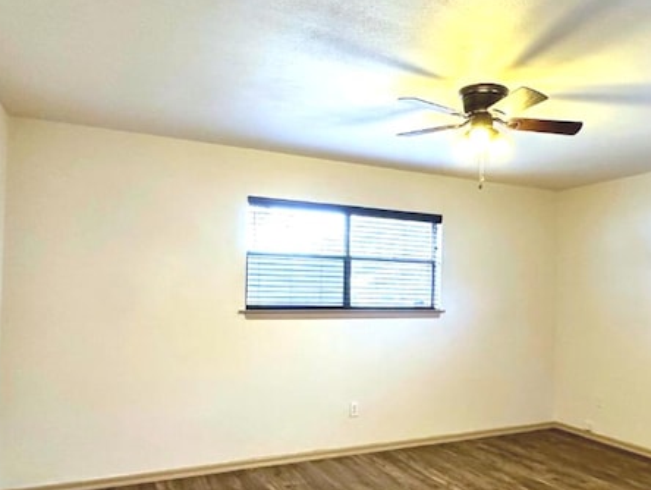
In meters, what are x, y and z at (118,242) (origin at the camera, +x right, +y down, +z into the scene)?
(-1.44, -0.01, 3.86)

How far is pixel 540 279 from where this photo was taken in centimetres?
551

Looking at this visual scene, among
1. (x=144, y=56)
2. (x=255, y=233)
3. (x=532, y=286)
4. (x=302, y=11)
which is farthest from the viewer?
(x=532, y=286)

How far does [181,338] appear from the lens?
13.1 ft

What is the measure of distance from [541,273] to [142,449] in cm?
409

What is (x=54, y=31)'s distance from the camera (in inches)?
94.1

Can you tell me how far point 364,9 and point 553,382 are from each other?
470 cm

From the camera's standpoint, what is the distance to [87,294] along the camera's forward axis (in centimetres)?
377

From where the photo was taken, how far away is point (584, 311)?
522cm

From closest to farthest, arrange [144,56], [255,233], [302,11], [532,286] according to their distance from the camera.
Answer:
[302,11] < [144,56] < [255,233] < [532,286]

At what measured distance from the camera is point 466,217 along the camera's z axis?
5.17 m

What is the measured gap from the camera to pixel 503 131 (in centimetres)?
351

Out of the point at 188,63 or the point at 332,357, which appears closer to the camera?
the point at 188,63

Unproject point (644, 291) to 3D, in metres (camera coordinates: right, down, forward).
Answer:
(2.82, 0.41, 4.64)

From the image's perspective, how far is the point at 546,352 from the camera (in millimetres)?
5491

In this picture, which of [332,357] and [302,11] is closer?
[302,11]

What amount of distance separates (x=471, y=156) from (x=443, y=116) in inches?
39.4

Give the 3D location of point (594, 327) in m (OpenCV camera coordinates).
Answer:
(2.61, 0.80, 5.09)

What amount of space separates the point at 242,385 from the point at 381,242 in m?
1.71

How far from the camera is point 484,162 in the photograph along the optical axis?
14.5 feet

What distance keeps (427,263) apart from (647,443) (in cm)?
245

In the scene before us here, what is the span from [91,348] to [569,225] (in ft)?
14.9

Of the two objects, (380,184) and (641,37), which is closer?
(641,37)
